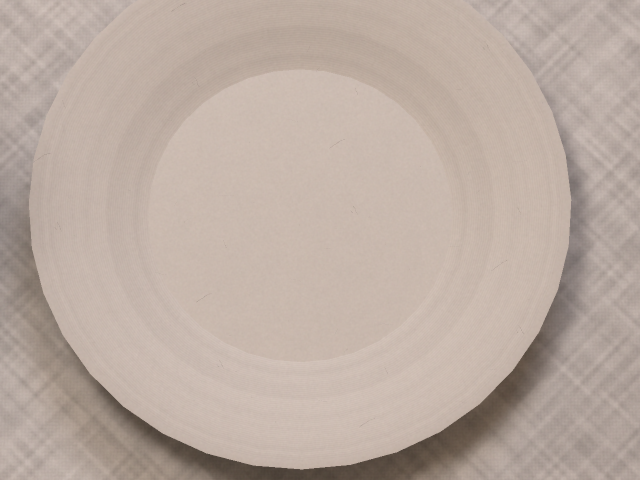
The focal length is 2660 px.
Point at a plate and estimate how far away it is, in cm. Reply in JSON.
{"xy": [300, 220], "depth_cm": 98.2}
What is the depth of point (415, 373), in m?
0.96
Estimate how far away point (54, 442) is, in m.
0.96
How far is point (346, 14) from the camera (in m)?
0.99
